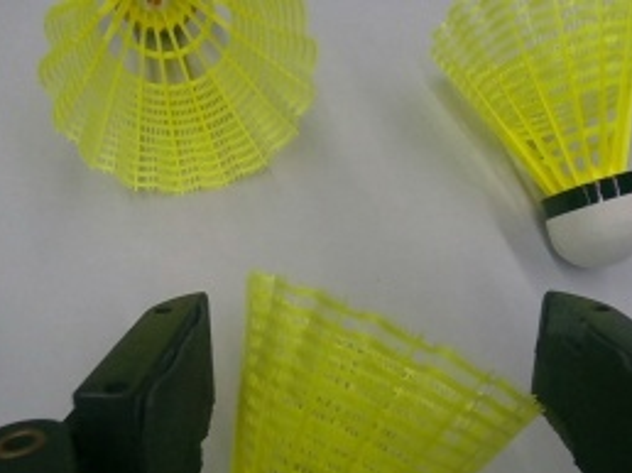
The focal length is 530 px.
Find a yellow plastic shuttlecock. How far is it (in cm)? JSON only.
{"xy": [175, 77], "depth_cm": 16.2}
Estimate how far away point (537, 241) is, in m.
0.165
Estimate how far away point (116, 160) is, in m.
0.142
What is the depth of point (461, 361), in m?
0.142
